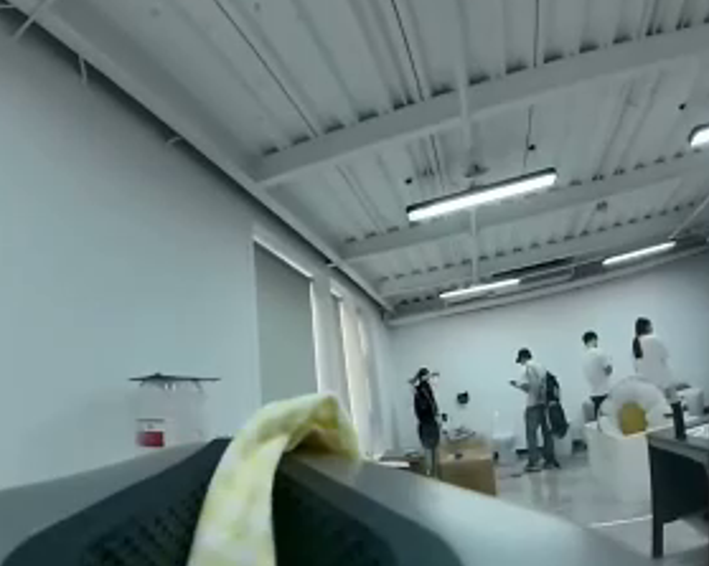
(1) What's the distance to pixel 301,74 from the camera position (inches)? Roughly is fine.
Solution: 77 inches.
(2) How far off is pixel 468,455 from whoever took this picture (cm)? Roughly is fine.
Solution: Around 401 centimetres.
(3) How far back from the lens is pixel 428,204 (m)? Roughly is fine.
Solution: It's 3.04 metres away.
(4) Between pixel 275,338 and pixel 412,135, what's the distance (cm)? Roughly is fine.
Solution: Around 185 centimetres, point to point.
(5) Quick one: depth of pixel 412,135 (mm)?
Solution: About 2329 millimetres.
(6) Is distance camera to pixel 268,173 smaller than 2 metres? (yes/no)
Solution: No
